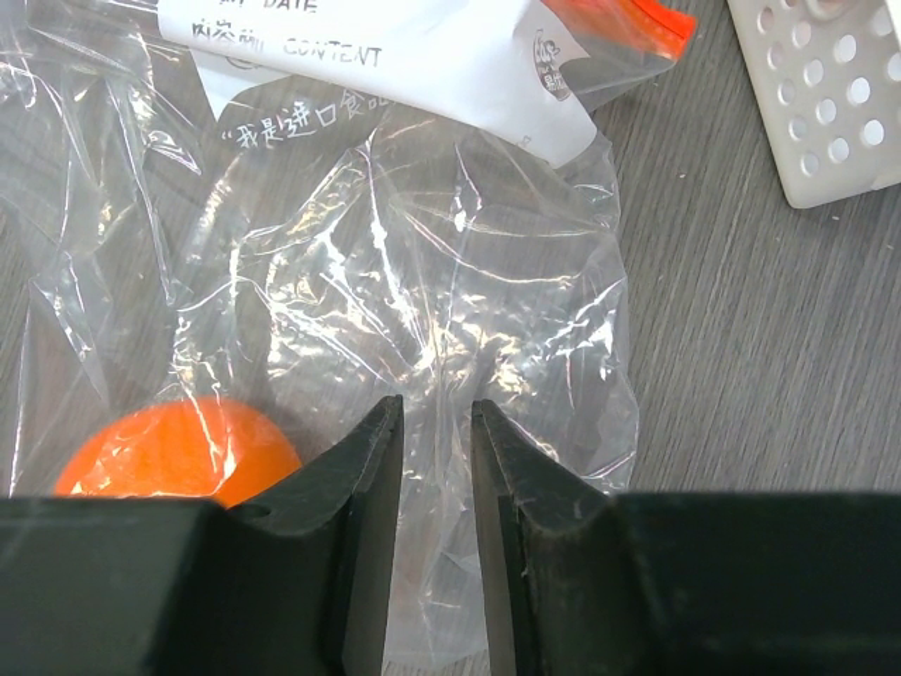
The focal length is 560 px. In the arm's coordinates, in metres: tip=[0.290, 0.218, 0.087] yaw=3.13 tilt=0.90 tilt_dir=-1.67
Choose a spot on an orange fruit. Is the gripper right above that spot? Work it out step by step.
Orange fruit: at (211, 447)
Where the gripper would land: (418, 393)
Error right in the image ≈ -0.064 m
Error up in the image ≈ -0.013 m
Image right, in the arm's axes = (cos(yaw), sin(yaw)) = (cos(3.13), sin(3.13)) = (-1.000, 0.012)
Image up, in the arm's axes = (-sin(yaw), cos(yaw)) = (-0.012, -1.000)
Move = error right · image right + error up · image up = -0.064 · (-1.000, 0.012) + (-0.013) · (-0.012, -1.000) = (0.064, 0.012) m
New position = tip + move = (0.290, 0.218) + (0.064, 0.012) = (0.354, 0.230) m
Length of the move = √(0.064² + 0.012²) = 0.065 m
Lined up (within 0.02 m)? 0.065 ≥ 0.02, so no
